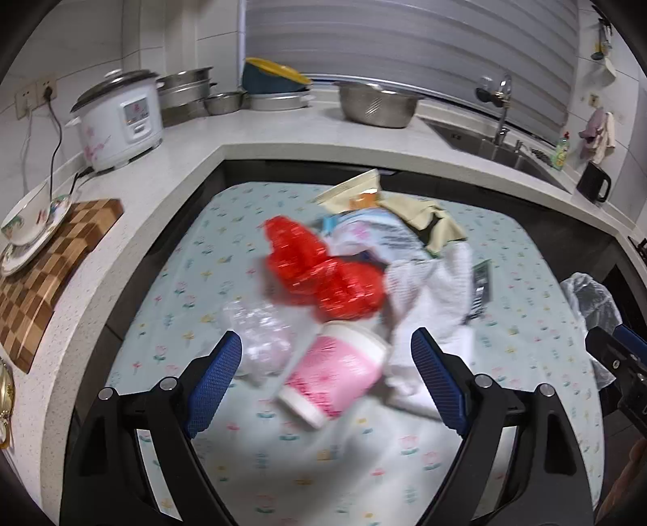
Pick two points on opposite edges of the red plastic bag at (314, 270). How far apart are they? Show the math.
True size ≈ 13.0 cm
Endpoints: (272, 246), (380, 307)
Size in pixels = √((380 − 272)² + (307 − 246)²) = 124 px
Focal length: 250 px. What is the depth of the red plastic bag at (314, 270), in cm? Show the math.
Distance = focal length × true size ÷ size in pixels = 250 × 13.0 ÷ 124 = 26.2 cm
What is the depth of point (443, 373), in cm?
7.7
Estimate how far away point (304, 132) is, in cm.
53.8
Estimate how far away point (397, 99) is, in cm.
55.0
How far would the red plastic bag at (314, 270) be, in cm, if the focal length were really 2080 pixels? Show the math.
Distance = focal length × true size ÷ size in pixels = 2080 × 13.0 ÷ 124 = 218.1 cm
